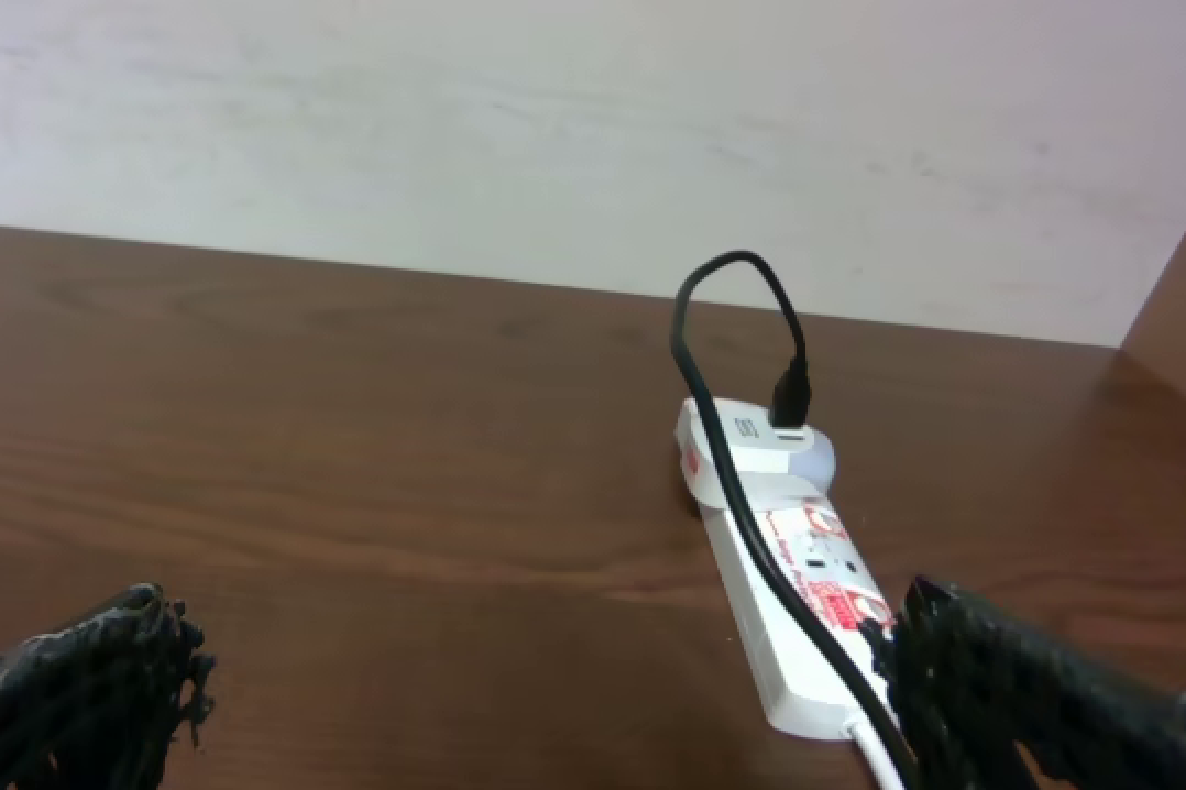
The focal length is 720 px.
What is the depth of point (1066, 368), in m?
0.548
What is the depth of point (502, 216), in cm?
58.0
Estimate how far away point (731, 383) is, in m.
0.487
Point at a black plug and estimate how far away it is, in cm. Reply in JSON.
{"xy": [795, 386], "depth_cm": 34.9}
